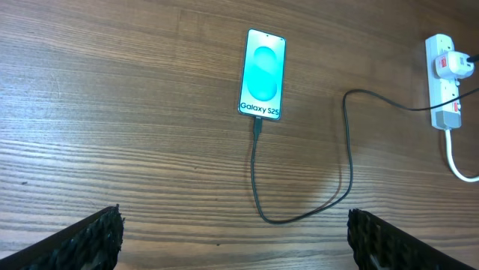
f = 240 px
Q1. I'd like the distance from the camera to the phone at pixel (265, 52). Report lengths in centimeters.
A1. About 39.9 cm.

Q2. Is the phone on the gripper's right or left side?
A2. Right.

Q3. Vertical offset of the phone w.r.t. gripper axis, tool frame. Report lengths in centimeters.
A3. 2.0 cm up.

